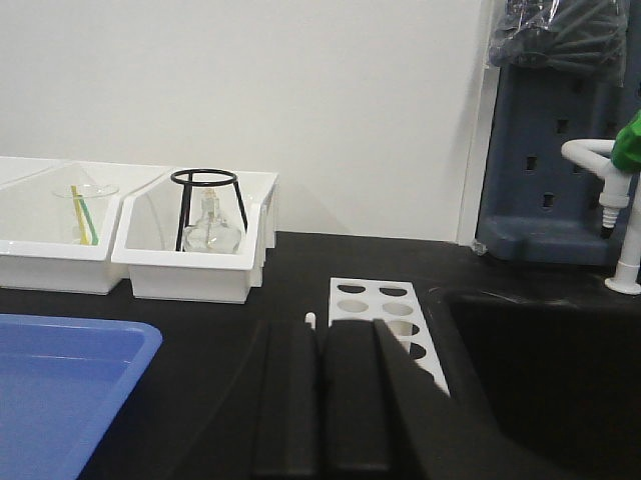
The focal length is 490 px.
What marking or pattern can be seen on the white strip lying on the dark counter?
It has rows of round, greyish circles along it.

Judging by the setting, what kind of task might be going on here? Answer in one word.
Unclear

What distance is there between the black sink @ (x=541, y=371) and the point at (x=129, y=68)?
71.3 centimetres

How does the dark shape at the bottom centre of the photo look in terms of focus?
Blurry and out of focus

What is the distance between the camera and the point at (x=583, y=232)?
72.2 centimetres

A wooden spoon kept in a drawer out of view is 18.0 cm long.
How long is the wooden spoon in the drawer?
18.0 cm

